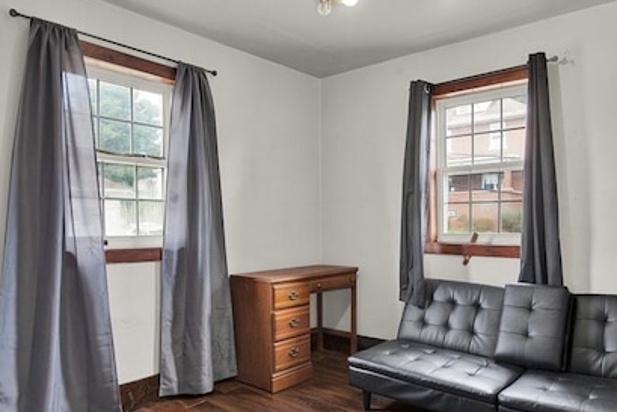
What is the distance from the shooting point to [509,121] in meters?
3.38

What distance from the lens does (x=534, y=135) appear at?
303 cm

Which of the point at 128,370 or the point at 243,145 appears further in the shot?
the point at 243,145

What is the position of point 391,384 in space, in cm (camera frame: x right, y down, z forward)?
(51, 108, 275)

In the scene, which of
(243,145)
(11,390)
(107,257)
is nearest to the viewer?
(11,390)

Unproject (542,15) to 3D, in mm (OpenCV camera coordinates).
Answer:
(1556, -1256, 3105)

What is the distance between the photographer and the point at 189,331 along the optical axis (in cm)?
323

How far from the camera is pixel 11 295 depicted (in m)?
2.48

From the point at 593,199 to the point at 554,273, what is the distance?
21.2 inches

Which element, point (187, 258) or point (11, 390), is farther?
point (187, 258)

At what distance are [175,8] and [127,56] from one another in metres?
0.44

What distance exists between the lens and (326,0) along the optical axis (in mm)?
2165

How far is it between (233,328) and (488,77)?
263cm

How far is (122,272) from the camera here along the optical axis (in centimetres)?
305

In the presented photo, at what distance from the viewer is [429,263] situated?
12.1ft

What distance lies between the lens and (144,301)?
3.13m

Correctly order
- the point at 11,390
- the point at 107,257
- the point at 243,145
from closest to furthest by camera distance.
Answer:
the point at 11,390 → the point at 107,257 → the point at 243,145

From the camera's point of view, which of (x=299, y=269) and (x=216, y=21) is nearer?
(x=216, y=21)

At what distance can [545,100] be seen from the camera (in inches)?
118

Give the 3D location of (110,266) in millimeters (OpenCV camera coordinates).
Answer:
(-1244, 387, 2991)

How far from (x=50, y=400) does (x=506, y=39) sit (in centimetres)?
368

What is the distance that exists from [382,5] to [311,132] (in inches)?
64.5

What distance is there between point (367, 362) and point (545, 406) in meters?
1.05
